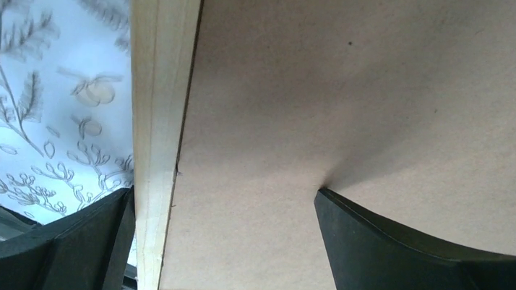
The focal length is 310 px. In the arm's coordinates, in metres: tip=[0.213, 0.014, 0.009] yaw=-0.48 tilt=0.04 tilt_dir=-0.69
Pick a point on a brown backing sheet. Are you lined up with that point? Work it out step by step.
Brown backing sheet: pixel (365, 89)
Spot straight below the gripper: (229, 191)
Gap right in the image ≈ 0.045 m
Gap up in the image ≈ 0.061 m
Image right, in the arm's axes = (cos(yaw), sin(yaw)) = (cos(-0.48), sin(-0.48)) = (0.887, -0.462)
Image up, in the arm's axes = (-sin(yaw), cos(yaw)) = (0.462, 0.887)
Move = gap right × image right + gap up × image up = 0.045 × (0.887, -0.462) + 0.061 × (0.462, 0.887) = (0.068, 0.033) m
Goal = tip + move = (0.213, 0.014) + (0.068, 0.033) = (0.281, 0.047) m
Distance to move = √(0.068² + 0.033²) = 0.076 m
Lined up (within 0.02 m)? 0.076 ≥ 0.02, so no
